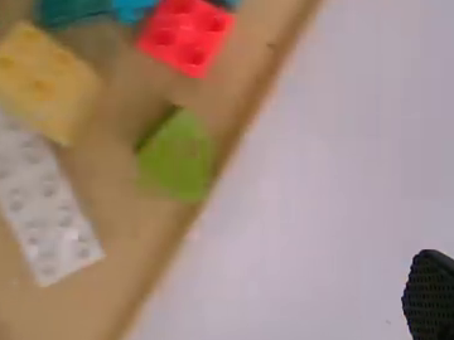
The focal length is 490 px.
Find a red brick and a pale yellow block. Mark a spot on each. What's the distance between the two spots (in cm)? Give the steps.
Red brick: pixel (184, 29), depth ≈ 21.3 cm
Pale yellow block: pixel (39, 82), depth ≈ 21.3 cm
Difference across the image ≈ 6.7 cm
Depth difference = 21.3 - 21.3 = 0.0 cm
Straight-line distance = √(difference across the image² + depth difference²) = √(6.7² + 0.0²) = 6.7 cm
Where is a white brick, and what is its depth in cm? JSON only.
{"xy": [29, 188], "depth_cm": 22.7}
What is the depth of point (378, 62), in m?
0.24
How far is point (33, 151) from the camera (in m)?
0.23
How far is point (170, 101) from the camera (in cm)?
23.8
